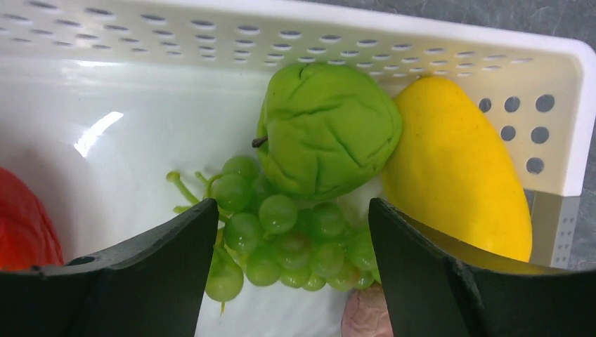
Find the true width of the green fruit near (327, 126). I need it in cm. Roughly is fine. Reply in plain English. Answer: The estimated width of the green fruit near (327, 126) is 6 centimeters.
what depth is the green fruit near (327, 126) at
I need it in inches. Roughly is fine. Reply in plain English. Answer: The depth of the green fruit near (327, 126) is 5 inches.
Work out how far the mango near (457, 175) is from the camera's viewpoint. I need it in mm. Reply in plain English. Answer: The range from the camera to the mango near (457, 175) is 138 millimeters.
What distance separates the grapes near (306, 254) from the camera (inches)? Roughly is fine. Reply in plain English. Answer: The camera sees the grapes near (306, 254) at a depth of 6 inches.
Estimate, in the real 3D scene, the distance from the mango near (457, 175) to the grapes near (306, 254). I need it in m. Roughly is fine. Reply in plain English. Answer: The distance of the mango near (457, 175) from the grapes near (306, 254) is about 0.08 meters.
